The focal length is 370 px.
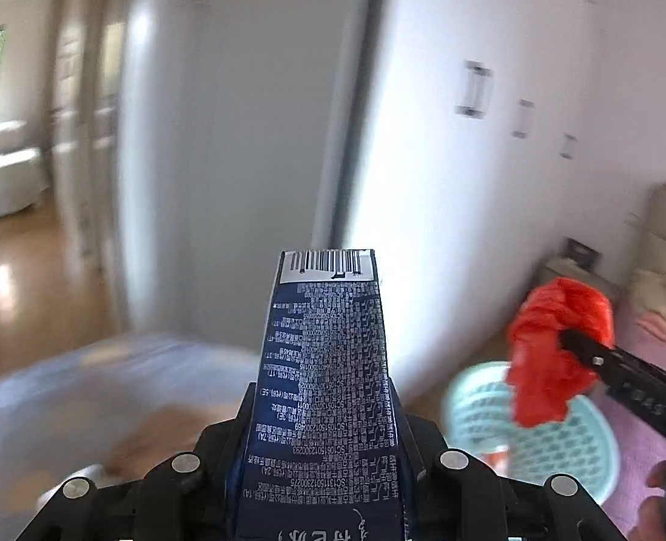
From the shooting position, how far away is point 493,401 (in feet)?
1.671

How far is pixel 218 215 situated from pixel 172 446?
68.0 cm

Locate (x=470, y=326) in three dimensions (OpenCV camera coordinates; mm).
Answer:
(564, 223, 1444)

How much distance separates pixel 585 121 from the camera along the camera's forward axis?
1706 millimetres

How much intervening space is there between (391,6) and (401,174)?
29.4 cm

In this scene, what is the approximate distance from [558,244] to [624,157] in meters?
0.718

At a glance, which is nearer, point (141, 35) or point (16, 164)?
point (141, 35)

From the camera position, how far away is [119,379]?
328 millimetres

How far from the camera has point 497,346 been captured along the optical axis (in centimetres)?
179.5

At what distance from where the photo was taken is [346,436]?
3.27 inches

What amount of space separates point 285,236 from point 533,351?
0.515 m

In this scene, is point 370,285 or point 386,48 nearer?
point 370,285

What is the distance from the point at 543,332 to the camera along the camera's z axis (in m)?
0.214

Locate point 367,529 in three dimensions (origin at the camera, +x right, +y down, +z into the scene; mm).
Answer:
(8, 53, 63)

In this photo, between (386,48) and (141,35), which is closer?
(386,48)

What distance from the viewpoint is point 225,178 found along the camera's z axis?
0.788 m

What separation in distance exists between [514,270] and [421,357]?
741mm

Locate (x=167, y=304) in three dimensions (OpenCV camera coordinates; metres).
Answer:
(-0.507, 0.100, 1.065)

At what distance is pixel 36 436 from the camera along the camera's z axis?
23.6cm

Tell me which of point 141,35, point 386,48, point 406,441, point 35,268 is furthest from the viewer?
point 35,268

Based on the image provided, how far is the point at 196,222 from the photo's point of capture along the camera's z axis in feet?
3.083

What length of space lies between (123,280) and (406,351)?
2.736ft

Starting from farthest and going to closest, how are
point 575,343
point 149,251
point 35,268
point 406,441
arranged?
point 35,268
point 149,251
point 575,343
point 406,441
